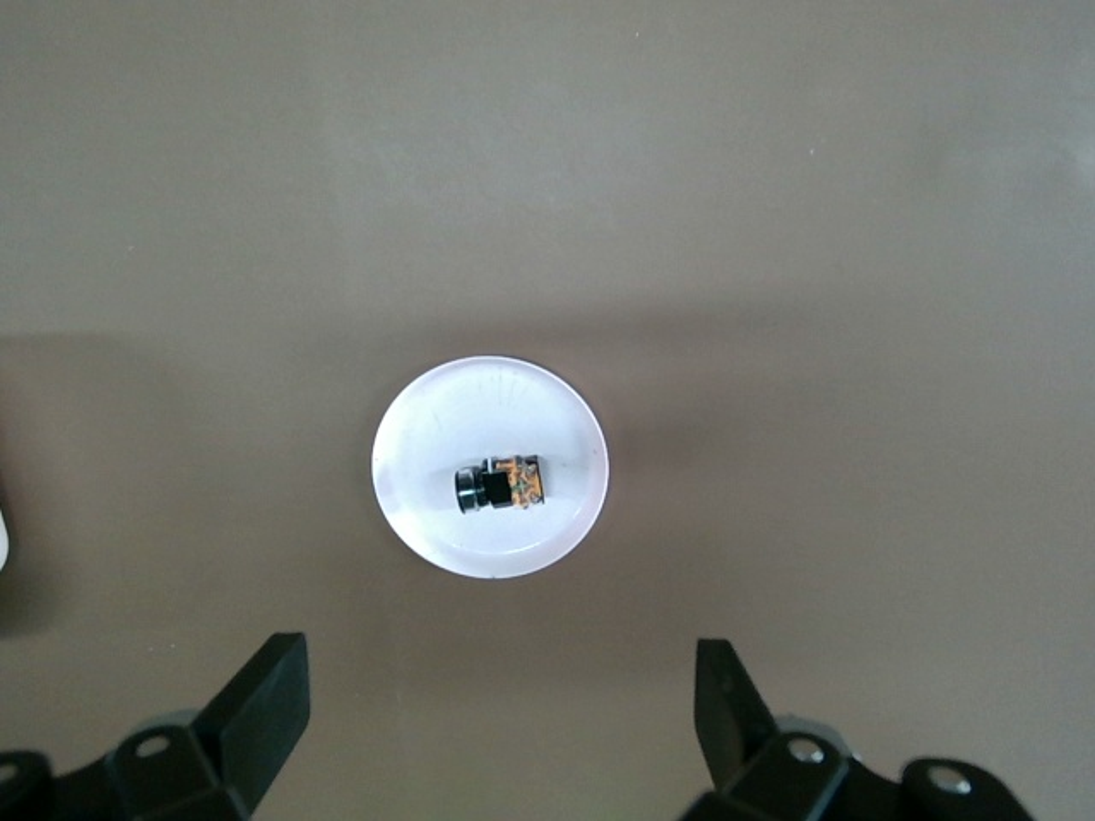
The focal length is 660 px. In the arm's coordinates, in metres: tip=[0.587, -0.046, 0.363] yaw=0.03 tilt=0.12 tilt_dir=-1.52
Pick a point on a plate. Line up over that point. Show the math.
Plate: pixel (476, 409)
Where the gripper would land: (531, 383)
Offset right in the picture ≈ -0.044 m
Offset up in the picture ≈ -0.021 m
Picture right, in the arm's axes = (cos(yaw), sin(yaw)) = (cos(0.03), sin(0.03)) = (1.000, 0.030)
Picture up, in the arm's axes = (-sin(yaw), cos(yaw)) = (-0.030, 1.000)
Move = offset right × picture right + offset up × picture up = -0.044 × (1.000, 0.030) + (-0.021) × (-0.030, 1.000) = (-0.043, -0.022) m
Target = tip + move = (0.587, -0.046) + (-0.043, -0.022) = (0.544, -0.068) m
Distance to move = √((-0.043)² + (-0.022)²) = 0.048 m
Lined up to begin with (within 0.02 m)? 0.048 ≥ 0.02, so no
